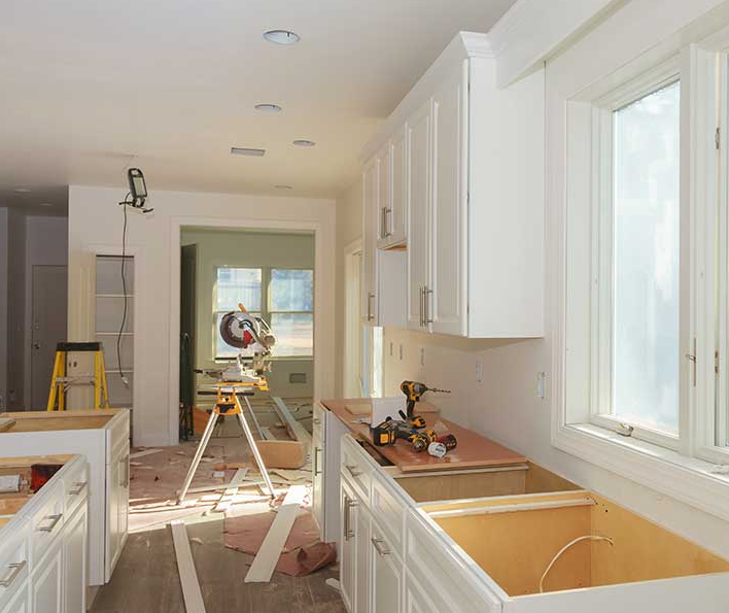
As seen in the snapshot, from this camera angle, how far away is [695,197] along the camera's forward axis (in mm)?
1702

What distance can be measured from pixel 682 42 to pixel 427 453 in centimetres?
162

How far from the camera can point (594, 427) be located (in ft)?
7.17

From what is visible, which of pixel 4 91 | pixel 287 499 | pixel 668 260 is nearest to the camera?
pixel 668 260

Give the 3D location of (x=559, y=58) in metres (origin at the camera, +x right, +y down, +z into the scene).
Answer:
(0.68, -0.87, 2.27)

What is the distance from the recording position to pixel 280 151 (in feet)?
16.0

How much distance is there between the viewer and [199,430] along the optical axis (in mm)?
7335

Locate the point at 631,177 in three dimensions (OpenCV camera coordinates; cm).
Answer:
(87, -42, 212)

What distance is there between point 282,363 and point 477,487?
769cm

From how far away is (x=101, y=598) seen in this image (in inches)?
125

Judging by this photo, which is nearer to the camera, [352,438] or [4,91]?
[352,438]

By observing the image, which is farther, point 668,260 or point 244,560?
point 244,560

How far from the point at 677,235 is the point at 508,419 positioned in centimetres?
111

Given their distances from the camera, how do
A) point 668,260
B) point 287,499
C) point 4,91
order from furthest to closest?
1. point 287,499
2. point 4,91
3. point 668,260

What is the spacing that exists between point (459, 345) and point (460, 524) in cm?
148

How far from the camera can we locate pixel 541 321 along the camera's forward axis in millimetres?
2364

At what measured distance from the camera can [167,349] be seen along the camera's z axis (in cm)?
667

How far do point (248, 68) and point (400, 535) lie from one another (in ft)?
7.44

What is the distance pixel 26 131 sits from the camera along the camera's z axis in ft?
14.3

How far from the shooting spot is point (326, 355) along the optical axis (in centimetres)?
693

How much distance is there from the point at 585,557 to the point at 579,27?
159 cm

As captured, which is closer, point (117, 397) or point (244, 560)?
point (244, 560)

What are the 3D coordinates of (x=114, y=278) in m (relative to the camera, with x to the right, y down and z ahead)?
(-2.55, -0.28, 6.66)
